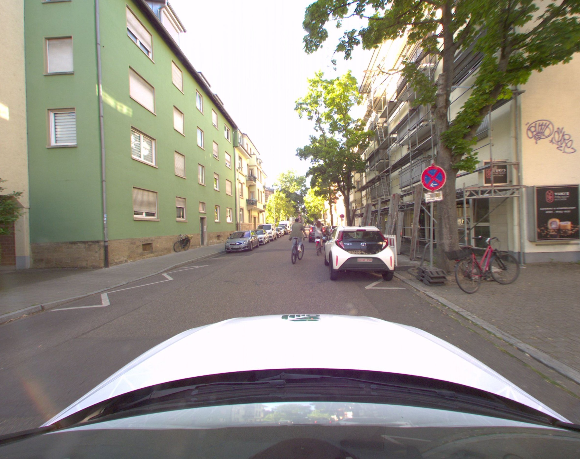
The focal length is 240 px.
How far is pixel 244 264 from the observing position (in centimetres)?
1015

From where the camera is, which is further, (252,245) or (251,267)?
(252,245)

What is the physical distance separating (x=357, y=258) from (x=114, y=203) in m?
10.7

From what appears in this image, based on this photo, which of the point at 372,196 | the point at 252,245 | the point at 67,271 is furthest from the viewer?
the point at 372,196

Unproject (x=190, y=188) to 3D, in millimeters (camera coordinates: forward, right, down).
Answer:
(17343, -7187, -2959)

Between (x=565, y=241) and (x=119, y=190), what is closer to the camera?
(x=565, y=241)

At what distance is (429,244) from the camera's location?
7033 mm

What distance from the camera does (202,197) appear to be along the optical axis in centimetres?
1939

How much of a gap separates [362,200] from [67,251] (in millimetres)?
25353

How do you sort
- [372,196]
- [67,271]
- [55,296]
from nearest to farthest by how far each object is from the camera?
[55,296] → [67,271] → [372,196]

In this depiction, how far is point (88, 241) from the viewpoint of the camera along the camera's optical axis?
10.0 m

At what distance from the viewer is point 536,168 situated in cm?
684

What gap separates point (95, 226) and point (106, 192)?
148 cm

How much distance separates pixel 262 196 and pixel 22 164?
3054cm

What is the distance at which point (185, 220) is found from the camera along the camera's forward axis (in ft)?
54.9

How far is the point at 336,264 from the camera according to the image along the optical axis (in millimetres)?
6158

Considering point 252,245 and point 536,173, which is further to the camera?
point 252,245

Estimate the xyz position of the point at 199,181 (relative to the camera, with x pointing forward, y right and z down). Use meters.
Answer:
(19.88, -7.53, -3.94)

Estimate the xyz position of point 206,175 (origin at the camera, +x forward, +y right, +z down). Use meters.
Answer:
(20.10, -7.06, -4.51)

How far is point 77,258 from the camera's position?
9994 millimetres

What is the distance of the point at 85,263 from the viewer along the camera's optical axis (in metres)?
9.96

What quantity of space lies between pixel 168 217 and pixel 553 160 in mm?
17243

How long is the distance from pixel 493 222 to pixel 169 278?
37.4ft
